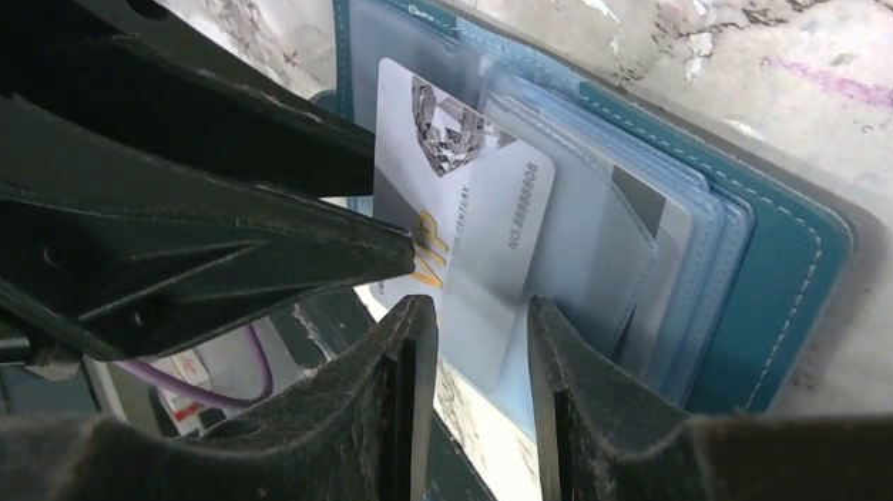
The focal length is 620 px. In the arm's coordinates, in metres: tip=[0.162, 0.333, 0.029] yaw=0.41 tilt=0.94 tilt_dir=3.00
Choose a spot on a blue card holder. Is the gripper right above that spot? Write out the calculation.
Blue card holder: pixel (400, 26)
Spot straight below the gripper: (508, 296)
Gap right in the picture ~ -0.047 m
Gap up in the picture ~ 0.061 m
Picture right, in the arm's axes = (cos(yaw), sin(yaw)) = (cos(0.41), sin(0.41)) = (0.917, 0.399)
Picture up, in the arm's axes = (-sin(yaw), cos(yaw)) = (-0.399, 0.917)
Move = gap right * picture right + gap up * picture up = -0.047 * (0.917, 0.399) + 0.061 * (-0.399, 0.917) = (-0.067, 0.037) m
Target = tip + move = (0.162, 0.333) + (-0.067, 0.037) = (0.095, 0.370) m
Distance to move = sqrt((-0.067)**2 + 0.037**2) = 0.077 m
Lined up (within 0.02 m)? 0.077 >= 0.02, so no
